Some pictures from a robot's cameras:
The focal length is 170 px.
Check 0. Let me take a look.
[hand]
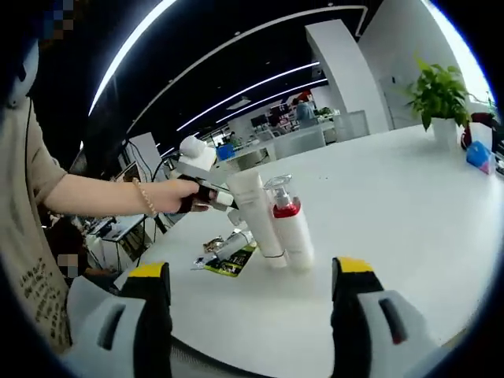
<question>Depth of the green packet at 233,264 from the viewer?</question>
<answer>about 0.341 m</answer>
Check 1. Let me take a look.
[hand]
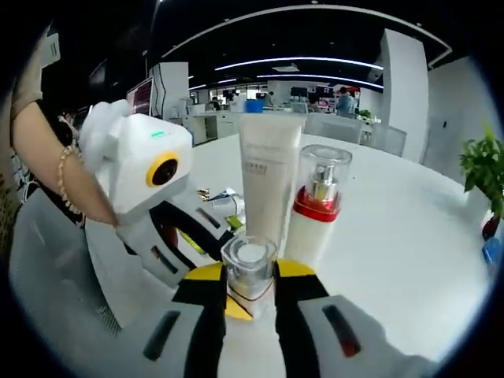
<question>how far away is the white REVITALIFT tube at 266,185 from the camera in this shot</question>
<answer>about 0.145 m</answer>
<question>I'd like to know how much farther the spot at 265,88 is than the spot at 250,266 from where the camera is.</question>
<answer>about 4.775 m</answer>
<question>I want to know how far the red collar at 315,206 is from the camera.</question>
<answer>about 0.117 m</answer>
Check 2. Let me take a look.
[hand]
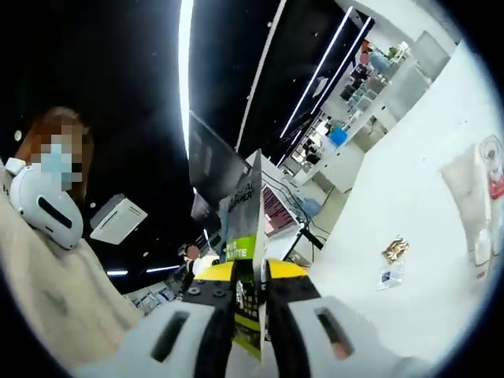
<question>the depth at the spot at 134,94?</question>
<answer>about 1.243 m</answer>
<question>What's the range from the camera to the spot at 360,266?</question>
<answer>about 0.328 m</answer>
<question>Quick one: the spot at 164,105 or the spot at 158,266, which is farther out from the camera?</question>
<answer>the spot at 158,266</answer>
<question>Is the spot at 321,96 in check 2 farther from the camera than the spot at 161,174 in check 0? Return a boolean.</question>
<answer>true</answer>
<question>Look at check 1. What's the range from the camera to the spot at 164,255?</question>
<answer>about 0.108 m</answer>
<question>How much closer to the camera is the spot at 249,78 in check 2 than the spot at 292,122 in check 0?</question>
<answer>2.019 m</answer>
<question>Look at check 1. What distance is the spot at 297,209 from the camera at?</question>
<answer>about 0.125 m</answer>
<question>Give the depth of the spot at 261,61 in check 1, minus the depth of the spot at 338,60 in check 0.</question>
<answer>2.056 m</answer>
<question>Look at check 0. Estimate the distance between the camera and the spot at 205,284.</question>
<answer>about 0.306 m</answer>
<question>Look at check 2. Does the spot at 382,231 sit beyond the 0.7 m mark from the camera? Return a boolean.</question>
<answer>false</answer>
